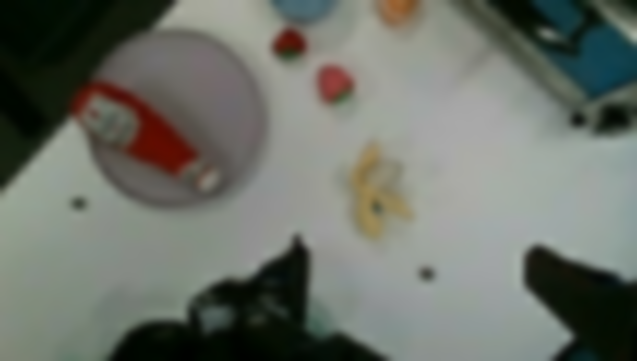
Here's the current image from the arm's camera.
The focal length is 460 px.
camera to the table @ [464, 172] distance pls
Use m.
0.623 m.

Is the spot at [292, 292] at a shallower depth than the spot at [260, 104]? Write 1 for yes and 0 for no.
1

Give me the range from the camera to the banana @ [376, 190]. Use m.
0.582 m.

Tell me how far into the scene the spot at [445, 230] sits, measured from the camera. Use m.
0.624 m.

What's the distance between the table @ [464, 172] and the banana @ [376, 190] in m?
0.132 m.

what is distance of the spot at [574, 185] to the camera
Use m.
0.633 m.

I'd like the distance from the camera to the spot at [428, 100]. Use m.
0.619 m.

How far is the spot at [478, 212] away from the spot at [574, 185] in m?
0.138 m.

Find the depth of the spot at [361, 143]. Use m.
0.617 m.

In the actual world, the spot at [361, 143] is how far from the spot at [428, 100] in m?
0.108 m.

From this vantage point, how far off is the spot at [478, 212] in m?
0.626 m.

